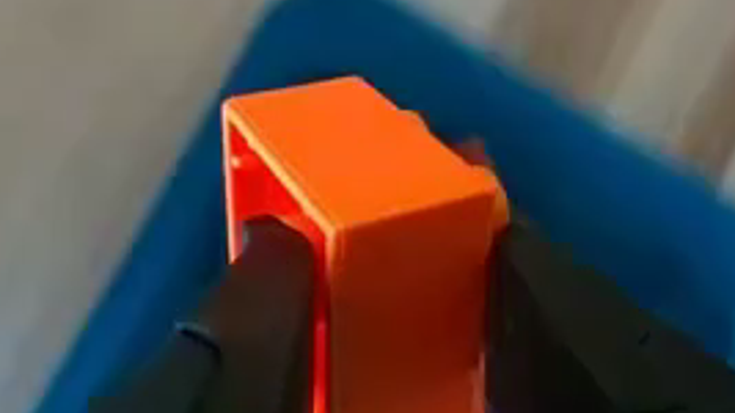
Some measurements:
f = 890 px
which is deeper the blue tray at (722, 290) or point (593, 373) blue tray at (722, 290)
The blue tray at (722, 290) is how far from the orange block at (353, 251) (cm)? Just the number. 20.7
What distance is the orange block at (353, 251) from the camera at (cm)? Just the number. 9.4
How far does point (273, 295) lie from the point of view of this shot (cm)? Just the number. 8.4
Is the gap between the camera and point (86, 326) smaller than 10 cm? no
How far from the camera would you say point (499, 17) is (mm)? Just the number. 264
